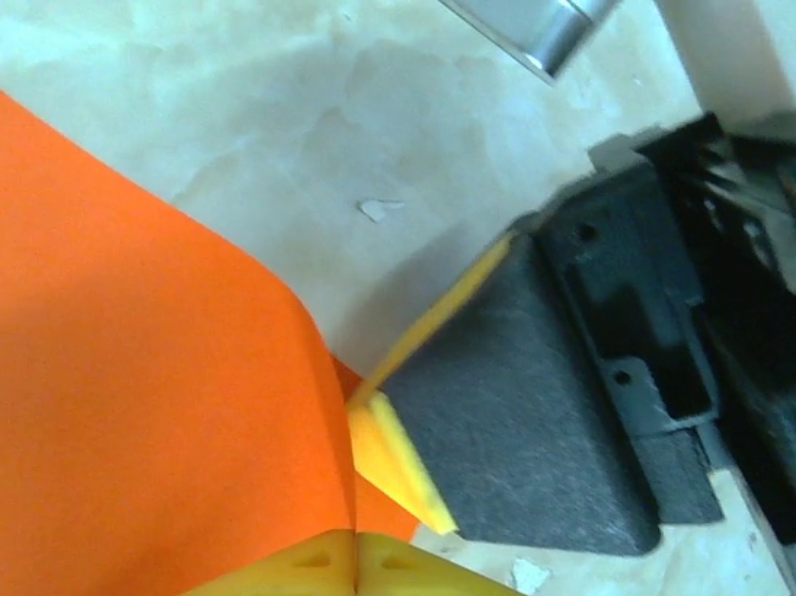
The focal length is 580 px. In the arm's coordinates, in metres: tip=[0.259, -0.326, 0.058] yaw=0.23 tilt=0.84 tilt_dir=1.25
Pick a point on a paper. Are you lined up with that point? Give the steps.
Paper: pixel (83, 407)
Going straight down, the gripper lands at: (262, 541)
Offset right in the image ≈ -0.040 m
Offset up in the image ≈ 0.028 m
Image right, in the arm's axes = (cos(yaw), sin(yaw)) = (cos(0.23), sin(0.23)) = (0.974, 0.228)
Image up, in the arm's axes = (-sin(yaw), cos(yaw)) = (-0.228, 0.974)
Move = offset right * image right + offset up * image up = -0.040 * (0.974, 0.228) + 0.028 * (-0.228, 0.974) = (-0.045, 0.018) m
New position = tip + move = (0.259, -0.326) + (-0.045, 0.018) = (0.214, -0.308) m
Length of the move = sqrt((-0.045)^2 + 0.018^2) = 0.048 m
Lined up (within 0.02 m)? 0.048 >= 0.02, so no
